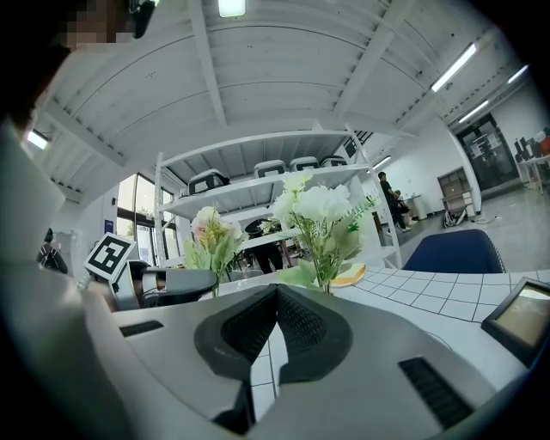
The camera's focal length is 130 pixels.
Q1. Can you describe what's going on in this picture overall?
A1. A fisheye view from a gripper looks over a white tabletop with grid lines, where two bunches of artificial-looking flowers stand. Behind them is a white shelving unit holding several dark and grey cases, in a bright room with a white beamed ceiling. A few people are in the background, and a square black-and-white marker is visible on the left.

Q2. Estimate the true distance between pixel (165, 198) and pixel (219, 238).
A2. around 707.3 centimetres

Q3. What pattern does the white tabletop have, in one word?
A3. Grid

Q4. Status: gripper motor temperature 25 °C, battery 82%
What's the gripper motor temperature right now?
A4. 25 °C

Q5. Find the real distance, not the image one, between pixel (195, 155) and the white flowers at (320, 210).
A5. around 125.5 centimetres

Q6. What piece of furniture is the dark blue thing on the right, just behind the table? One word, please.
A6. Chair

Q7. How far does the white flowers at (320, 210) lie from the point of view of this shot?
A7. around 17.7 centimetres

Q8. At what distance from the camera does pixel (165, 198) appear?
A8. around 495.7 centimetres

